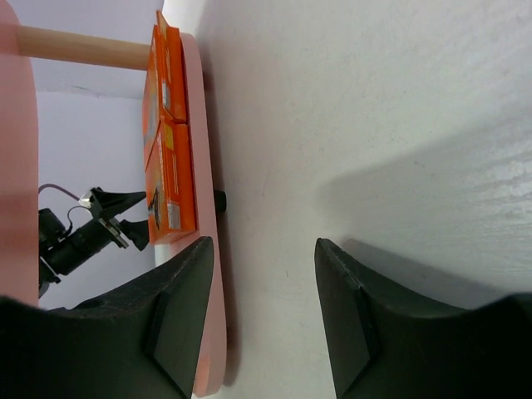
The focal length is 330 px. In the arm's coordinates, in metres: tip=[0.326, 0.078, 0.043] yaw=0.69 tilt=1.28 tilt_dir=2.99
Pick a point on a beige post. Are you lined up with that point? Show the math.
Beige post: at (39, 43)
Spot straight below the gripper: (322, 234)
Error right in the picture ~ -0.267 m
Error up in the picture ~ 0.162 m
Picture right, in the arm's axes = (cos(yaw), sin(yaw)) = (cos(0.69), sin(0.69)) = (0.771, 0.637)
Picture up, in the arm's axes = (-sin(yaw), cos(yaw)) = (-0.637, 0.771)
Move = error right * picture right + error up * picture up = -0.267 * (0.771, 0.637) + 0.162 * (-0.637, 0.771) = (-0.309, -0.045) m
Goal = tip + move = (0.326, 0.078) + (-0.309, -0.045) = (0.017, 0.033) m
Distance to move = sqrt((-0.309)**2 + (-0.045)**2) = 0.312 m
Lined up (within 0.02 m)? 0.312 >= 0.02, so no
